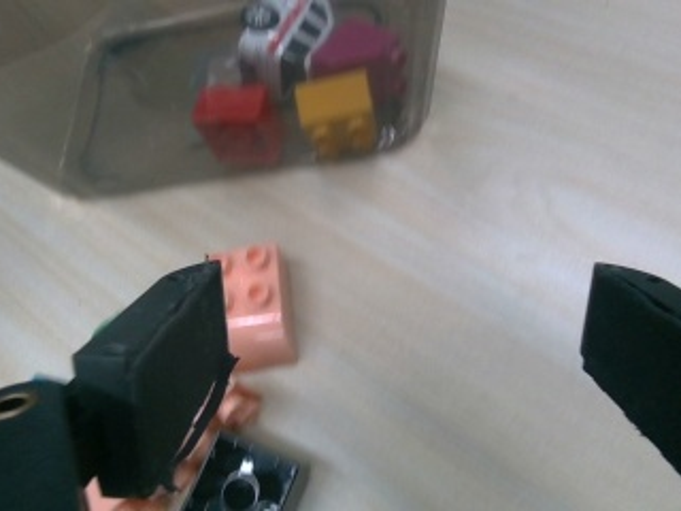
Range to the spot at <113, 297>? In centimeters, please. 21.8 cm
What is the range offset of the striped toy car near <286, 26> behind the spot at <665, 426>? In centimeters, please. 14.0 cm
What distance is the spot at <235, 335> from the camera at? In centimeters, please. 18.1 cm
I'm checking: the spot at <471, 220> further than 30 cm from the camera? No
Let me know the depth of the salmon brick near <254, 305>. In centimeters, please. 18.2 cm
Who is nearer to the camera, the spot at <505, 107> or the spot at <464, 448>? The spot at <464, 448>
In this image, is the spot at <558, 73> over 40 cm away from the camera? No
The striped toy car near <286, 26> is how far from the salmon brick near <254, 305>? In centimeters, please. 12.8 cm
